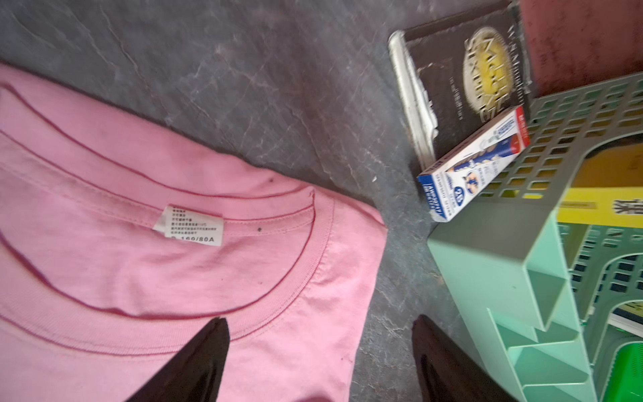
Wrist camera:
| camera depth of the dark book at pixel 470,86 | 25.2 cm |
| the pink tee at pixel 166,264 z-depth | 13.3 cm |
| the small blue-and-white box at pixel 476,163 camera depth | 23.0 cm |
| lens-to-organizer at pixel 542,277 distance | 23.7 cm |
| the spot at 161,109 distance from lens | 13.7 cm |
| foreground pick, the spot at 355,109 vs the spot at 395,271 | the spot at 355,109 |
| lens-to-spot at 567,221 distance | 22.8 cm |
| the spot at 353,313 range from camera | 19.4 cm |
